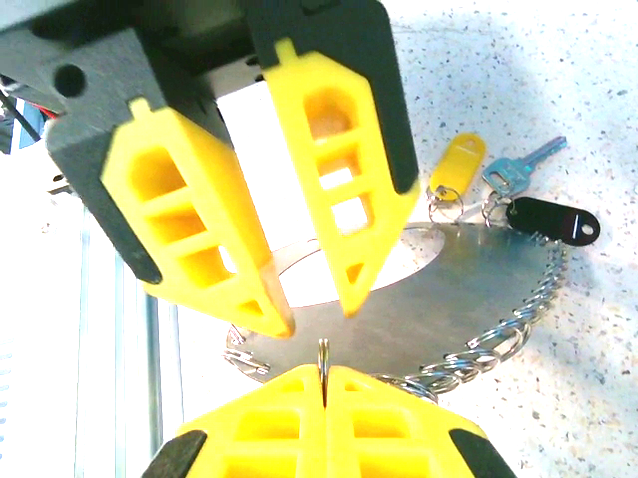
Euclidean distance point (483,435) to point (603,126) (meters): 0.242
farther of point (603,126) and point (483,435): point (603,126)
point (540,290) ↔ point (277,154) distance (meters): 0.186
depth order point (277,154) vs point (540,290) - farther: point (277,154)
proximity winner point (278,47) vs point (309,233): point (278,47)
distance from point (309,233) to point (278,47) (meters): 0.182
